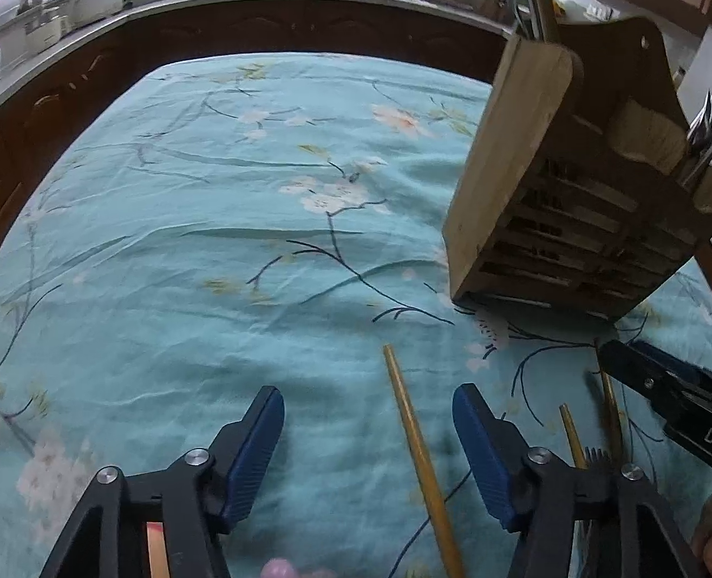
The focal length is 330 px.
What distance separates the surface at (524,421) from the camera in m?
0.160 meters
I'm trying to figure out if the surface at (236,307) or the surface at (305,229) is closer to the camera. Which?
the surface at (236,307)
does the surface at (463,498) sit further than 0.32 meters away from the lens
no
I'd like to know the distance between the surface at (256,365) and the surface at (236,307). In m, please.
0.035 meters
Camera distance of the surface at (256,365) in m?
0.160 meters
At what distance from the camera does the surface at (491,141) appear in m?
0.158 meters
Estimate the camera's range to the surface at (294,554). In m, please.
0.112 meters
